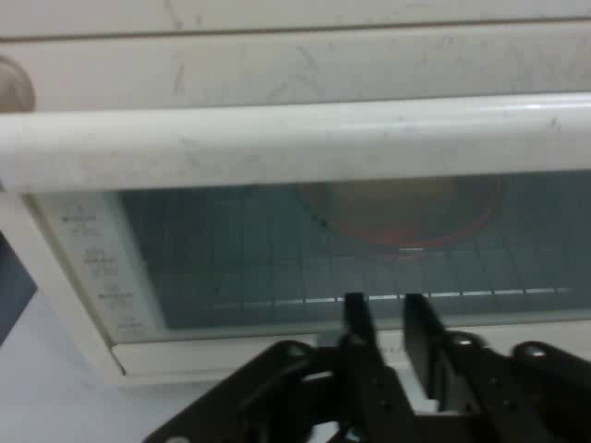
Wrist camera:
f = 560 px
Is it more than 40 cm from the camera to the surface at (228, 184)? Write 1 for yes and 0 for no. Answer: 0
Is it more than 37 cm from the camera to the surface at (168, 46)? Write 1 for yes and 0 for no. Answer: 0
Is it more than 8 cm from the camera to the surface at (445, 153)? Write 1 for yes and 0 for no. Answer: 1
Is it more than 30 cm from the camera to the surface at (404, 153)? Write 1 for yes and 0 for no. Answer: 0
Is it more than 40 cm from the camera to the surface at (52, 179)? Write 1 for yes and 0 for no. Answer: 0
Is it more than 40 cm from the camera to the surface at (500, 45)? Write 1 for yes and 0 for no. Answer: 0
